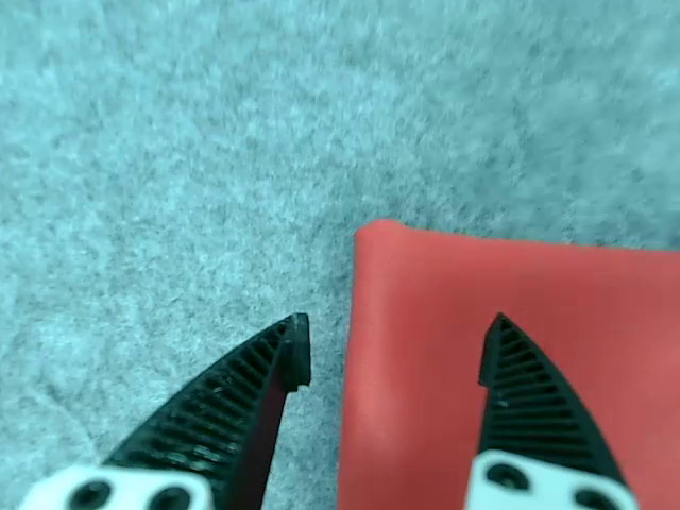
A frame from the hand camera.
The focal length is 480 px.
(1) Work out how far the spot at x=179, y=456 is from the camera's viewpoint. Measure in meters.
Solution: 0.081 m
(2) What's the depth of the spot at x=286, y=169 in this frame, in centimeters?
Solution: 13.3 cm
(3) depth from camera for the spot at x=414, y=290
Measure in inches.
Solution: 5.4 in
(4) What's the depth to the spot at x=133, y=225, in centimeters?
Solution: 13.3 cm
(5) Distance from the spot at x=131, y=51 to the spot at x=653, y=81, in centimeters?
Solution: 14.5 cm
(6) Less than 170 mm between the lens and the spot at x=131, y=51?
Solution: Yes
